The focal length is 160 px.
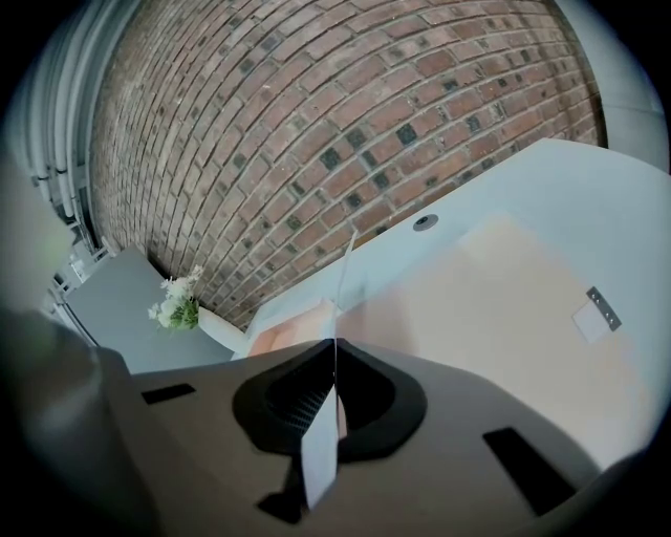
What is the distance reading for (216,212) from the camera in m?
0.448

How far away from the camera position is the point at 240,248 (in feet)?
1.709

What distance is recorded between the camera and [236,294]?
26.66 inches

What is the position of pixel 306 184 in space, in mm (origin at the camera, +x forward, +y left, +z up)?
(382, 77, 206)

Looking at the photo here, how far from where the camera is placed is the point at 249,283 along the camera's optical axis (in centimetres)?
62.0

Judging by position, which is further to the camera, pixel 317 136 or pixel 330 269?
pixel 330 269

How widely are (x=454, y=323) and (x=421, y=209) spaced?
332mm

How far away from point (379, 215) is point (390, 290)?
235 mm

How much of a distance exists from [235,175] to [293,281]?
1.318 ft

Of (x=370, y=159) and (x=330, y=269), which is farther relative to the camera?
(x=330, y=269)

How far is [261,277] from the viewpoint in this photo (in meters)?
0.590

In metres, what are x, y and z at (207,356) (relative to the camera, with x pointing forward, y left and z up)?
(0.617, 0.673, -0.484)

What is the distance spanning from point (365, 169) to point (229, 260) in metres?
0.584

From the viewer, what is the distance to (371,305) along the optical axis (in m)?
0.255

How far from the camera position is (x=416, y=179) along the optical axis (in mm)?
344

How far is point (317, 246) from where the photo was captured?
19.13 inches

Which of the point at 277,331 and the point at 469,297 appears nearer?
the point at 469,297
